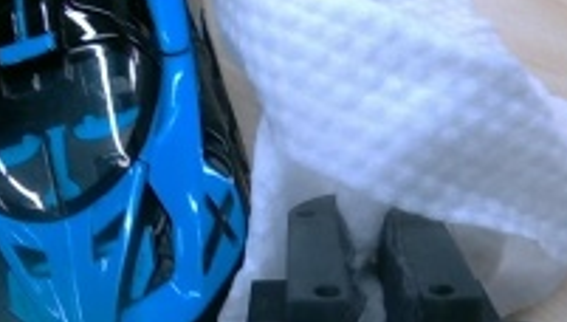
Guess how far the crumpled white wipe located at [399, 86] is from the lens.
8.3 cm
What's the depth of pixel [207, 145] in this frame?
11.5 cm
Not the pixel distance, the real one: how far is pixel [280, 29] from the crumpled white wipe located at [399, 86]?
1.8 cm
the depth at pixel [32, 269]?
10.8 cm
